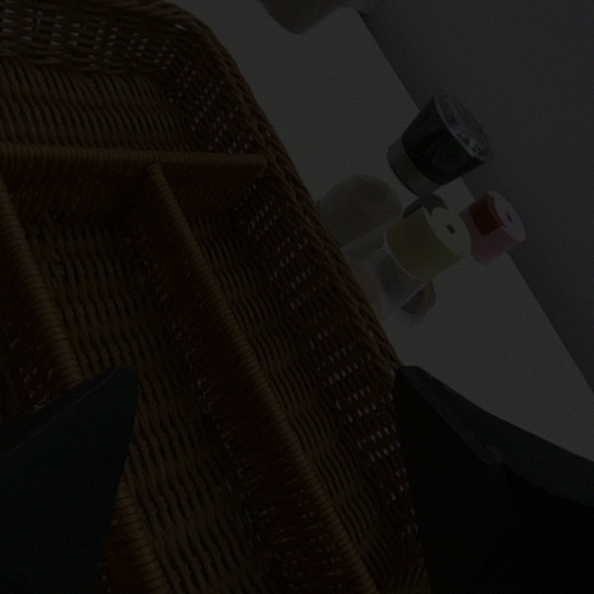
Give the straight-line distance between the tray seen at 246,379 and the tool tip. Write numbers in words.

Twelve centimetres.

